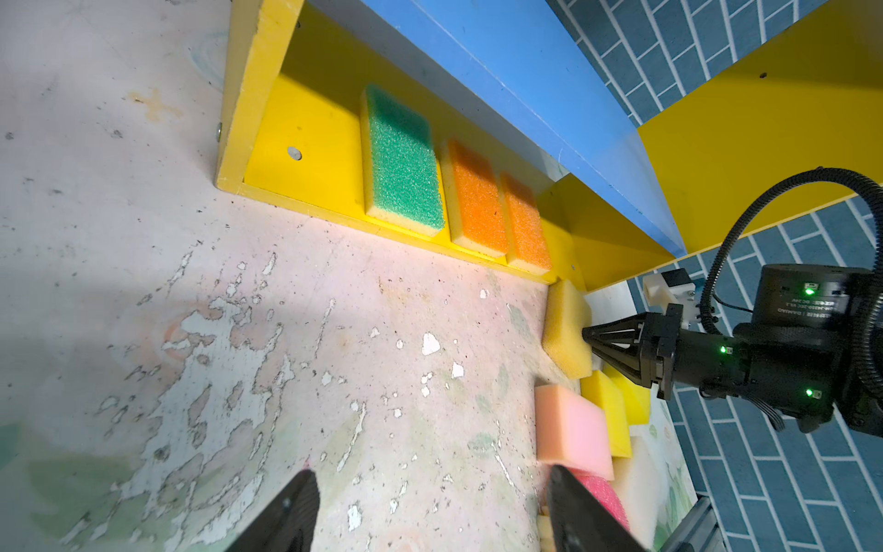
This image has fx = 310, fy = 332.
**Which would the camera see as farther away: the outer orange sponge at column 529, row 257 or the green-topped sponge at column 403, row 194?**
The outer orange sponge.

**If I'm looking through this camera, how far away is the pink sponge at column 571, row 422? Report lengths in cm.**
~31.9 cm.

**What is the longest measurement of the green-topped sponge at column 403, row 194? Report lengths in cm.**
~11.3 cm.

